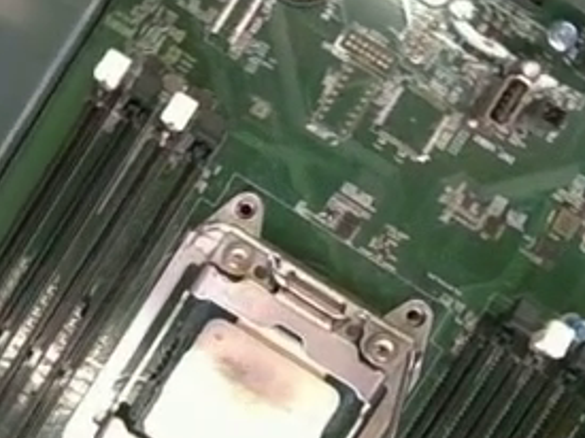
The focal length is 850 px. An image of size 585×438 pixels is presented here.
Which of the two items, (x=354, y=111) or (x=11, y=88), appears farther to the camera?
(x=354, y=111)

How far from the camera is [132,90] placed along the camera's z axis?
21.5 cm

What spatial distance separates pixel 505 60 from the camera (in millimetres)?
242

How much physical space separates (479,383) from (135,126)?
11.9cm

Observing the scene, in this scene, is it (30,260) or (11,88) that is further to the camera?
(30,260)

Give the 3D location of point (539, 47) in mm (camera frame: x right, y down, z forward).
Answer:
(68, -48, 243)

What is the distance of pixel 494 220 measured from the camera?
24.3cm

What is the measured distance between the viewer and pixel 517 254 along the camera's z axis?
24.4 cm

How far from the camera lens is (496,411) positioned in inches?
9.53

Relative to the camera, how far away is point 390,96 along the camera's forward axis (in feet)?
0.783

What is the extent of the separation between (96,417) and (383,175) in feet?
0.343

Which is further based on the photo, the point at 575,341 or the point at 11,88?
the point at 575,341

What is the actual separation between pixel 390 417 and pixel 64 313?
95mm

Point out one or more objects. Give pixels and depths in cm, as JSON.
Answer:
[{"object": "cpu cover", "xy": [332, 309], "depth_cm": 23.3}]

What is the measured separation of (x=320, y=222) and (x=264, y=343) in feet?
0.121

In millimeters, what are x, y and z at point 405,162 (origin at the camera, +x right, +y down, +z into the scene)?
(31, -16, 240)

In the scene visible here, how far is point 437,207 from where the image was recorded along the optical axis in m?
0.241

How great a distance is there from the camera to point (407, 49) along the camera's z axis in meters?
0.239
